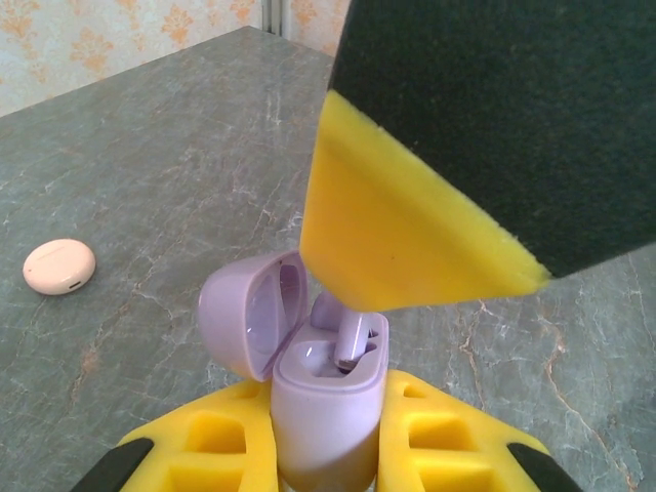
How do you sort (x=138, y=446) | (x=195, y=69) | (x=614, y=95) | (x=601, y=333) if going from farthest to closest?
(x=195, y=69), (x=601, y=333), (x=138, y=446), (x=614, y=95)

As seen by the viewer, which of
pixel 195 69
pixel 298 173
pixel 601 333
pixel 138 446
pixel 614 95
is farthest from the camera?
pixel 195 69

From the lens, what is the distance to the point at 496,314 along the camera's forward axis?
13.47 inches

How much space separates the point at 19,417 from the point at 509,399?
33.1cm

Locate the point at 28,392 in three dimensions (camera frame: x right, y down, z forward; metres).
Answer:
(-0.195, 0.096, 0.264)

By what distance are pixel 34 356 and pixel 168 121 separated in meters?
0.315

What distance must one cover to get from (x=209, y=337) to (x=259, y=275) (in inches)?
0.56

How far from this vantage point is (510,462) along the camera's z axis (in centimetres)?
5.7

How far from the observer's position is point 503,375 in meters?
0.304

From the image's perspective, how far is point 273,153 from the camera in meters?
0.469

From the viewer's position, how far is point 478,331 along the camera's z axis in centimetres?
32.9

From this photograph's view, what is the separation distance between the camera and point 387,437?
0.063 m

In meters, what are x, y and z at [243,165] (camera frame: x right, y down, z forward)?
(-0.088, -0.090, 0.447)

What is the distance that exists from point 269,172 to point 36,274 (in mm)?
234

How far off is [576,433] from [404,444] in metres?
0.292

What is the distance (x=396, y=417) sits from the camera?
0.224 feet

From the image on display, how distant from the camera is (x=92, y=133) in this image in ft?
1.520

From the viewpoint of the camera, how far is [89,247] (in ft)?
1.149

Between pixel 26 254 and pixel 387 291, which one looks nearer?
pixel 387 291

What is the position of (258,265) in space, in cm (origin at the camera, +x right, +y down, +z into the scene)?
(-1.2, 0.4, 7.7)

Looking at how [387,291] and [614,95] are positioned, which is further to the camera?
[387,291]

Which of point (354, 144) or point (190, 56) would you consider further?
point (190, 56)

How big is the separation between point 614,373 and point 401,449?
13.44 inches
